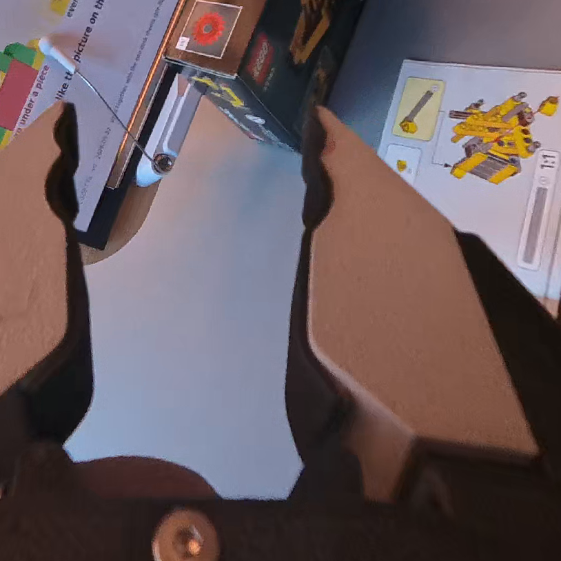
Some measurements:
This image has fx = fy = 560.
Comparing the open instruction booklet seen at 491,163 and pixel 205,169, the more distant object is pixel 205,169.
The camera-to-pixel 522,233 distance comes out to 30.2 cm.
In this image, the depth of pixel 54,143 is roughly 10.3 cm.
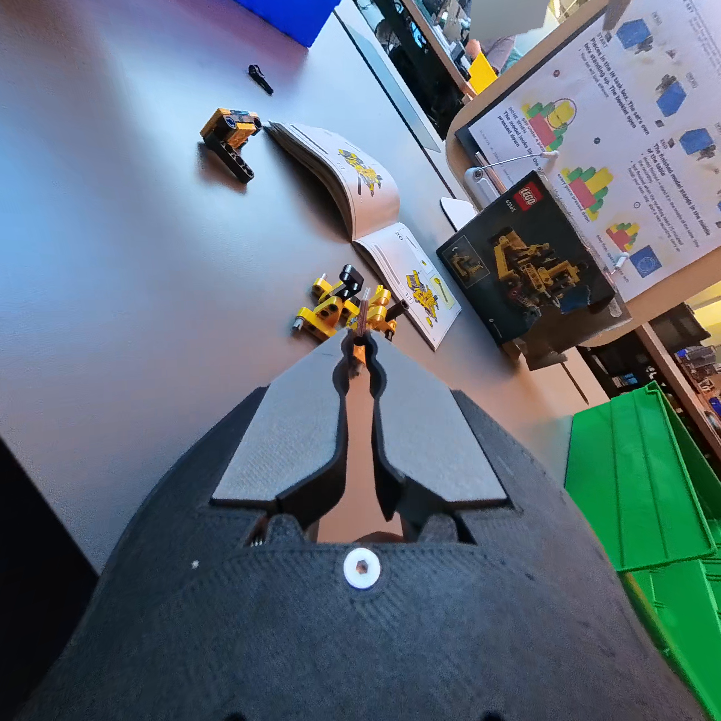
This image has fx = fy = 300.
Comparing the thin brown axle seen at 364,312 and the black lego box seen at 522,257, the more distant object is the black lego box.
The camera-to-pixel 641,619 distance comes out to 21.4 cm.
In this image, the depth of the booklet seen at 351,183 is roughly 24.7 cm.
